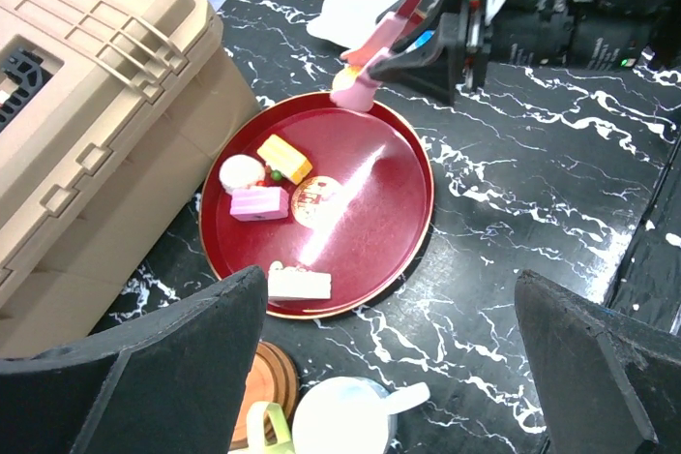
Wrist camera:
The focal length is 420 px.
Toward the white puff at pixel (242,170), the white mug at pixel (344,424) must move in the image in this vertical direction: up.
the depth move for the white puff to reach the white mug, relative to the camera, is closer
